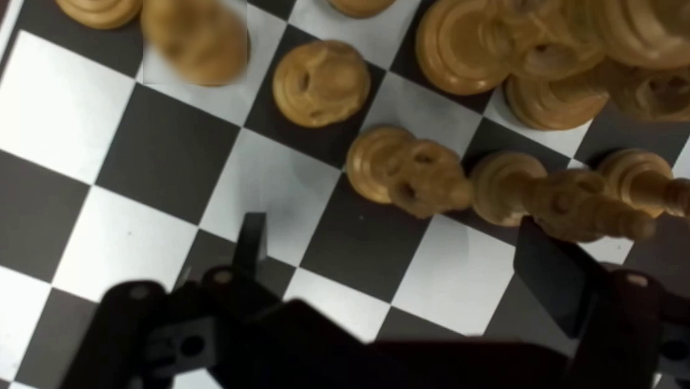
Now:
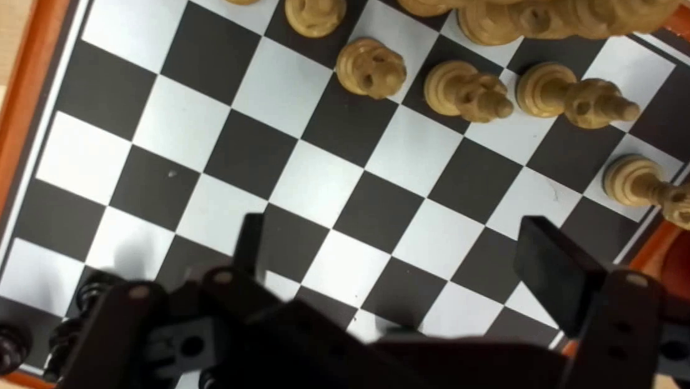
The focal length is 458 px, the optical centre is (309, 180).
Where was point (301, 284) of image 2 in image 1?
out of view
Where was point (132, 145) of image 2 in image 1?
[52, 288]
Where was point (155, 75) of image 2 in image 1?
[87, 187]
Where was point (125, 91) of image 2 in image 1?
[44, 212]
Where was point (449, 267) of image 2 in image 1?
out of view
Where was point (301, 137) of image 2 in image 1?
[300, 265]
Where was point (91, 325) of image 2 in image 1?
on the gripper
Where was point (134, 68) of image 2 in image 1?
[57, 178]
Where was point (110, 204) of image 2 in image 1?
[16, 377]
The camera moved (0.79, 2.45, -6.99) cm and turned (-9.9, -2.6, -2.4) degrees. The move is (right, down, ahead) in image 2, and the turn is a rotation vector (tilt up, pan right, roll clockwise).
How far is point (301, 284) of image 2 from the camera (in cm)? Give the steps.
In image 1: out of view, so can't triangulate
Depth by eye: about 27.2 cm
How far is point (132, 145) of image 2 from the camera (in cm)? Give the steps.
In image 1: (52, 288)
Lens distortion: small
Corrected for the turn = (52, 288) rotated by (9.9, 2.6, 2.4) degrees = (82, 196)
Parallax in y = 196 - 145 = 51 px
Pixels from centre = 196 - 180 = 16 px
Depth = (focal length * move down - pixels from centre * move ahead) / parallax = (458 * 2.45 - 16 * (-6.99)) / 51 = (1122.1 - (-111.84)) / 51 = 1233.94 / 51 = 24.2 cm
